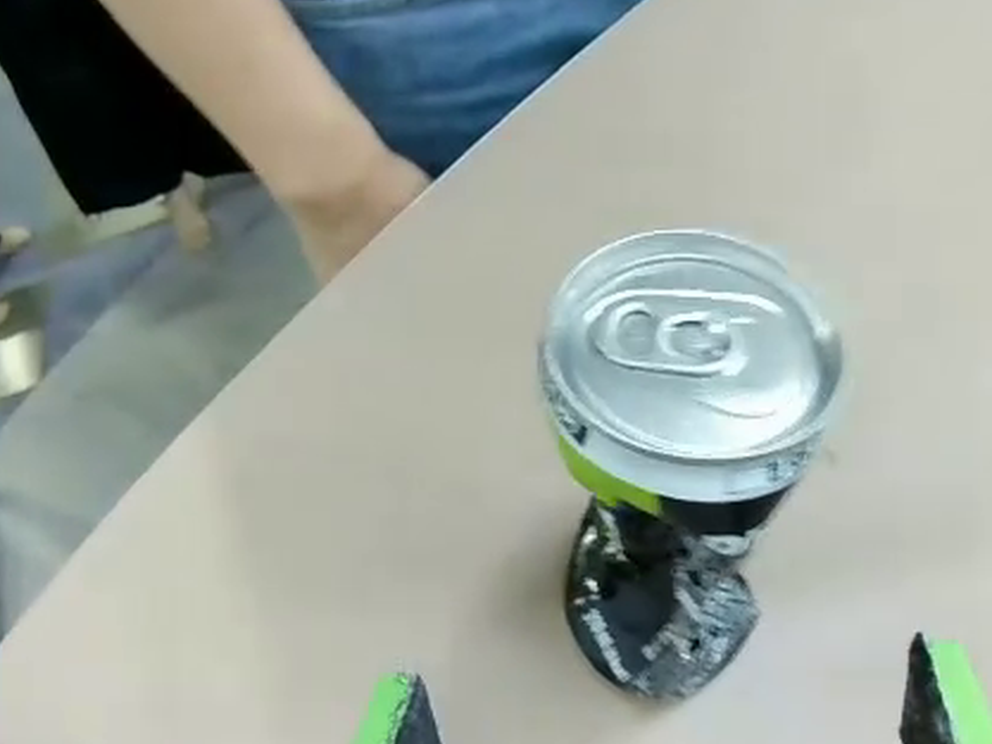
I'd like to know the width of the can at pixel (693,364).
Answer: About 4.2 cm, judging by the image.
